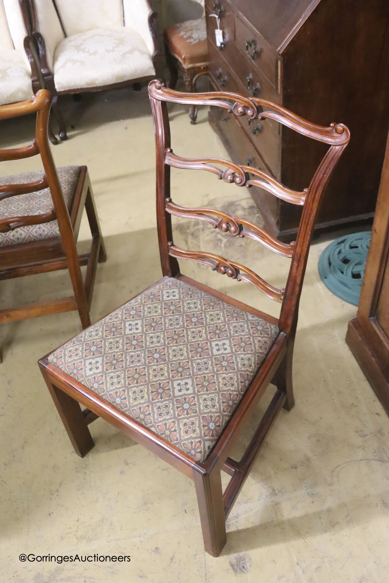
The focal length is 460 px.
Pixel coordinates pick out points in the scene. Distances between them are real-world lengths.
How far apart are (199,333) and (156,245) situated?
1.11 meters

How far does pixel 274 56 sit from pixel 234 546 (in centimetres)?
154

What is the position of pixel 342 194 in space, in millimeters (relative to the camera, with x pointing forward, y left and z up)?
(1973, -629, 411)

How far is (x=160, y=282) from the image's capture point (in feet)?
4.38

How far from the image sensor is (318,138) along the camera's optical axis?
35.9 inches

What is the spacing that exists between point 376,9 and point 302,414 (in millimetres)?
1339

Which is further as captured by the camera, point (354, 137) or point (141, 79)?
point (141, 79)

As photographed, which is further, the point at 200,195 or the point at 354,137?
the point at 200,195

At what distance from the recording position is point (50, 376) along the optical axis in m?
1.18

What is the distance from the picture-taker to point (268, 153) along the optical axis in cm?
189

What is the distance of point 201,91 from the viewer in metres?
3.29

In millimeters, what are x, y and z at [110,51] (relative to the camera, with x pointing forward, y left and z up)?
(2779, 504, 1437)

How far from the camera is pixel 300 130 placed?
0.93 meters

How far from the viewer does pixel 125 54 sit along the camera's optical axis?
2.77 metres

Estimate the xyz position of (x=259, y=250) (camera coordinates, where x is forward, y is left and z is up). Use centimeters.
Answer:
(211, -29, 19)

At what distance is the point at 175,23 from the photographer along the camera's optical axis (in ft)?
11.3

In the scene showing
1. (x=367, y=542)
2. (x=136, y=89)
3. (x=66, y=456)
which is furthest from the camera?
(x=136, y=89)

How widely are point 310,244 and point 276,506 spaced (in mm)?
767

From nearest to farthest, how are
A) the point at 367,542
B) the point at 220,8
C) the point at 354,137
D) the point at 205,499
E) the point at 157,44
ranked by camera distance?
the point at 205,499, the point at 367,542, the point at 354,137, the point at 220,8, the point at 157,44

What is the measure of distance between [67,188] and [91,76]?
1428mm

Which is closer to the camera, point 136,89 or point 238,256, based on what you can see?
point 238,256

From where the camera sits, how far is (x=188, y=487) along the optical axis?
137cm

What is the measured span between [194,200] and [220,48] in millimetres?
752
